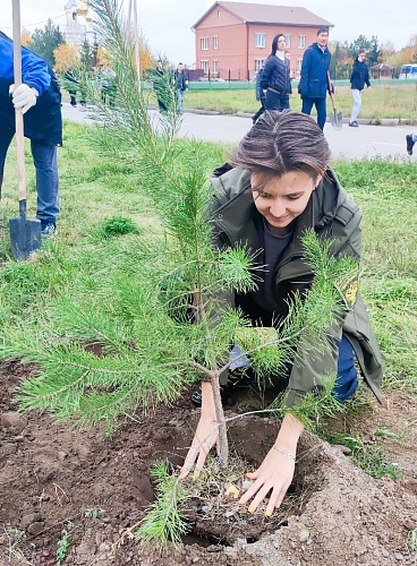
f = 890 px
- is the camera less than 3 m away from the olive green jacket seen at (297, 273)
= Yes.
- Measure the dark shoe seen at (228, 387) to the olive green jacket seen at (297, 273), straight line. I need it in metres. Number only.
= 0.53
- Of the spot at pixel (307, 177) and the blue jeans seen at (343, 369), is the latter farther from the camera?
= Yes.
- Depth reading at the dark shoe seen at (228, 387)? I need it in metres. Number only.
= 2.55
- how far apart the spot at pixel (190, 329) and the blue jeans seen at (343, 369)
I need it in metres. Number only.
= 0.67
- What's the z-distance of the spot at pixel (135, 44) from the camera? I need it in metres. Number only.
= 1.63
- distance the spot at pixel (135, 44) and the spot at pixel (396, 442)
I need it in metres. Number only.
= 1.30
